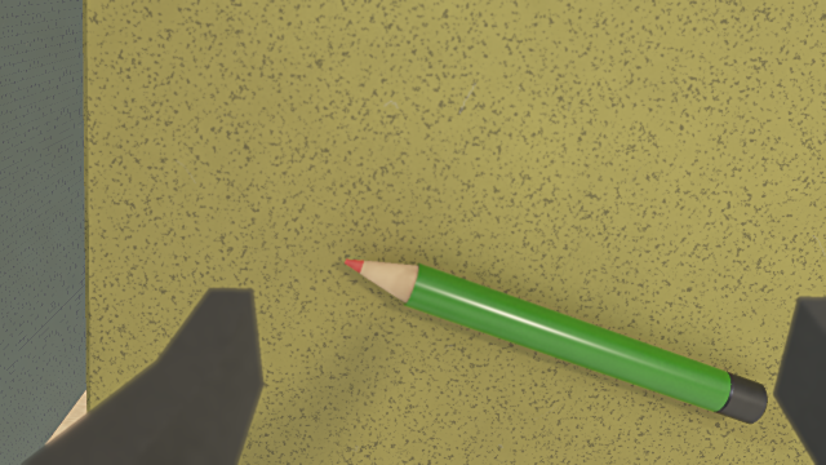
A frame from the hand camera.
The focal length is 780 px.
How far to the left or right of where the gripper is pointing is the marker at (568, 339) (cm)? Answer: right by 2.7
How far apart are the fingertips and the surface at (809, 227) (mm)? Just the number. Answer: 155
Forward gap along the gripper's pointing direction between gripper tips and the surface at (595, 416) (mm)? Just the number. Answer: 102
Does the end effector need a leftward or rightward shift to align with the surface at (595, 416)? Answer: right
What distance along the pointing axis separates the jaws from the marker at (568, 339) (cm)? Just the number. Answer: 9.4
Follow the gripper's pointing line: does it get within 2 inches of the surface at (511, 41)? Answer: Yes
